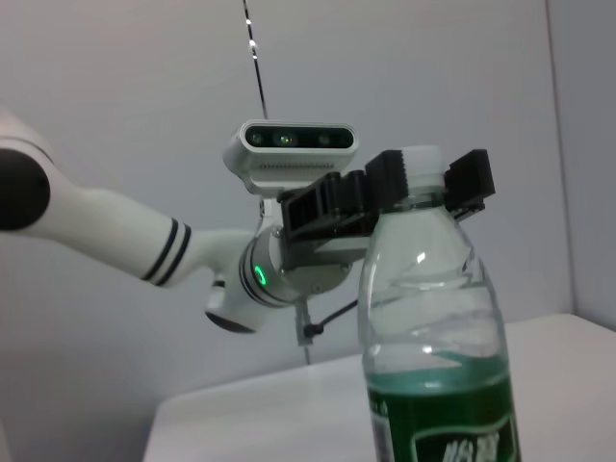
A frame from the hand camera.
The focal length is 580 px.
checking depth order, the spot at (569, 274) or the spot at (78, 340) nearer the camera? -> spot at (78, 340)
Which object has the greater depth, the spot at (185, 445) or the spot at (537, 164)? -> spot at (537, 164)
If you stretched a string from the spot at (174, 192) straight to the spot at (185, 445), how long would it be, in inches? Just the number. -> 12.3
How far do you reckon the spot at (78, 340) is from the spot at (569, 274), in inches? Just the number. -> 27.4
Quick sanity check: the spot at (174, 192) more than 10 inches out from the camera? (yes/no) -> yes
Is the gap between the camera and the spot at (139, 83) smaller than 40 inches? (yes/no) -> yes
How much distance lies between the spot at (537, 164) and the spot at (575, 116), point to point, in inches? Just the number. -> 3.3
I want to know how far the spot at (575, 116) is from the camera. Report lengths in inches. Just the number. -> 31.1
